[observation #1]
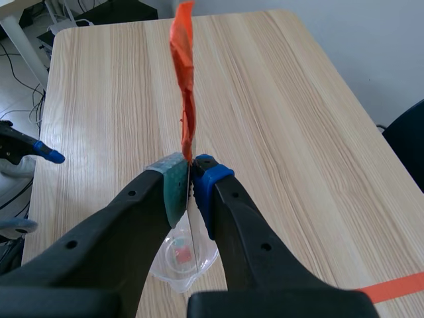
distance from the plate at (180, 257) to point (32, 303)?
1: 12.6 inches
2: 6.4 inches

1

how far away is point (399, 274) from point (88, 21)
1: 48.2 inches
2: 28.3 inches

1

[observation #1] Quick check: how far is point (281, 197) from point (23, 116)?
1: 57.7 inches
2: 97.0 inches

1

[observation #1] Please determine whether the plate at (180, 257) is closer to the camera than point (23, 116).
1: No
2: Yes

2

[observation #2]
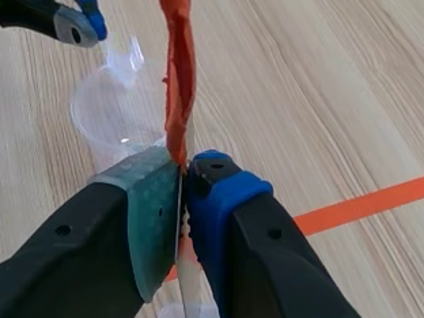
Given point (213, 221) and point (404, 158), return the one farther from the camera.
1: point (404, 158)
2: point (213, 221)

1

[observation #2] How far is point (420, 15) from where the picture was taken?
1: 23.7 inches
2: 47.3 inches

1

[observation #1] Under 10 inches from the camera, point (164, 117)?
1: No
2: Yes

1

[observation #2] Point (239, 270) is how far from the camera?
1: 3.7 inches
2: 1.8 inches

1

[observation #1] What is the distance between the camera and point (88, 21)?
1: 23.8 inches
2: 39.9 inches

2

